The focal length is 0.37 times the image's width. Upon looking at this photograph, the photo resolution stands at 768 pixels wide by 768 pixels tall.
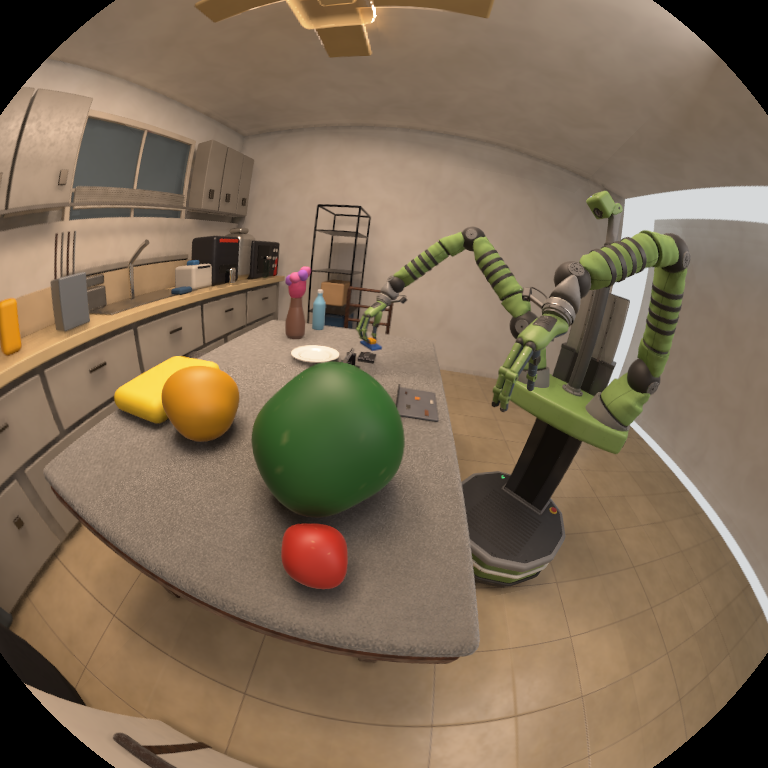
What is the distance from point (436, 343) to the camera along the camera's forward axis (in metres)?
3.38

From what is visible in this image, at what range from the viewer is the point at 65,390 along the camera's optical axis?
718mm

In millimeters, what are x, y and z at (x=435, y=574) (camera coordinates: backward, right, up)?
(-405, 89, -329)

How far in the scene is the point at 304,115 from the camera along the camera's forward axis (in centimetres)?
203.5

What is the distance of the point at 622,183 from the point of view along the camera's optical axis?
6.117ft

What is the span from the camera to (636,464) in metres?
1.95

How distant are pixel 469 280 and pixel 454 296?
10.38 inches

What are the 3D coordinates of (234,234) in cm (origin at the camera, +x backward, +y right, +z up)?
(-216.3, -142.0, 142.0)

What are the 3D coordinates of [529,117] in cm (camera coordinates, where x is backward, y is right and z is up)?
(-148.6, 131.6, 241.1)

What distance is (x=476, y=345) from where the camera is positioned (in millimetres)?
3335

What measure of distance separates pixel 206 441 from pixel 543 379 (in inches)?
41.95

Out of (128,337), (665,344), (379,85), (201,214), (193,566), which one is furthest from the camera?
(201,214)

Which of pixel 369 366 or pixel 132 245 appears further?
pixel 132 245

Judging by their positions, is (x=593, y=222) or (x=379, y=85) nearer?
(x=379, y=85)

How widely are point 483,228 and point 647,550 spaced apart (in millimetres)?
3408

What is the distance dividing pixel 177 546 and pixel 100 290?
6.313 ft

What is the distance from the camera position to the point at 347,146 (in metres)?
2.46

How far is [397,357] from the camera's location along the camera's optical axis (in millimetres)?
1373

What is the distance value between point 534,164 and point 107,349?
13.991 ft

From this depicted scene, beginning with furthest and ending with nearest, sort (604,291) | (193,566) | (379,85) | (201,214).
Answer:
(201,214) → (379,85) → (604,291) → (193,566)

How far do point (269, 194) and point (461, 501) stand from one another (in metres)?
3.77

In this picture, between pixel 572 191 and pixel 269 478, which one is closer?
pixel 269 478

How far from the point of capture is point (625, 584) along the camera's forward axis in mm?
886
